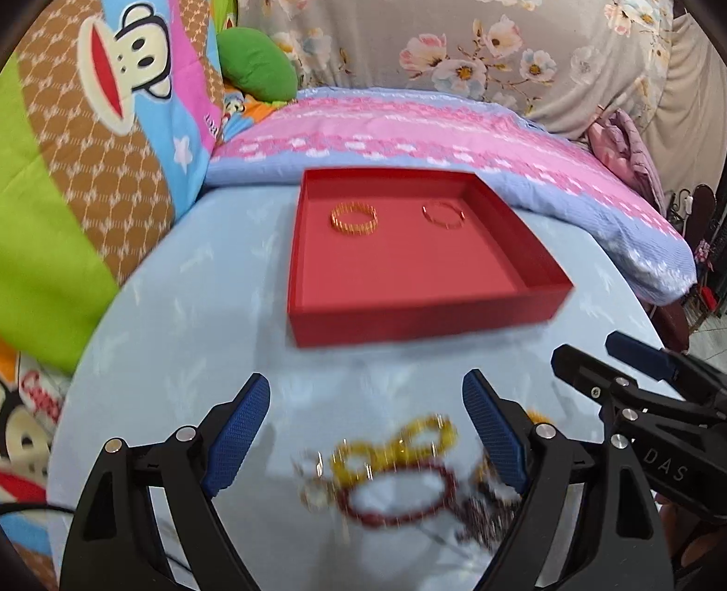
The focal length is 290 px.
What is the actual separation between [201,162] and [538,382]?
1.744 feet

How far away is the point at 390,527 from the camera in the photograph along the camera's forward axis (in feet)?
0.430

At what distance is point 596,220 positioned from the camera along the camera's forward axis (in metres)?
0.379

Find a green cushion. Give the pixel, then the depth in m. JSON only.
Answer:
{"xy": [257, 70], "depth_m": 0.585}

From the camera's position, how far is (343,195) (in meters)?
0.373

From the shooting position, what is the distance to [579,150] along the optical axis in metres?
0.805

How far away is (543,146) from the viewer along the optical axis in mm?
695

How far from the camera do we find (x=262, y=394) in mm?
107

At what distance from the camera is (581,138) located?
0.838m

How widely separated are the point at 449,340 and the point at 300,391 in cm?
12.5

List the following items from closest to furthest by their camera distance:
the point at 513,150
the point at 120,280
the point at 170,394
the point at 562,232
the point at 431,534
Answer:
the point at 431,534 < the point at 170,394 < the point at 120,280 < the point at 562,232 < the point at 513,150

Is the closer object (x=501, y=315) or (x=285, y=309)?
(x=501, y=315)

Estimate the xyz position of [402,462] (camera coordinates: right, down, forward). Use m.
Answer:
(0.025, 0.107, 0.160)

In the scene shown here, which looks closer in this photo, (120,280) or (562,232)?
(120,280)

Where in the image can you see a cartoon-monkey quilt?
(108,132)

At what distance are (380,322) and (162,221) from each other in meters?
0.312

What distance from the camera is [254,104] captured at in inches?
24.04

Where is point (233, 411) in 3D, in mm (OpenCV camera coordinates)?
(-44, 39, 83)

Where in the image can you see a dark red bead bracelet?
[392,519]

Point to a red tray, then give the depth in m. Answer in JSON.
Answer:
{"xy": [410, 319], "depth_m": 0.200}

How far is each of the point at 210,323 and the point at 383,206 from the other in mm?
259

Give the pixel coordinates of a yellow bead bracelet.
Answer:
(354, 458)

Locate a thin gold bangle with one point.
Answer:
(443, 214)
